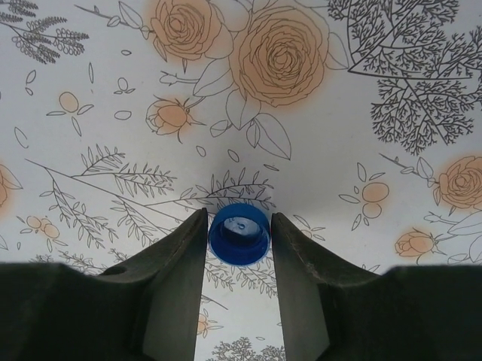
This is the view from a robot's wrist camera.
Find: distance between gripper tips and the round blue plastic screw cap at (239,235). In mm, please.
10 mm.
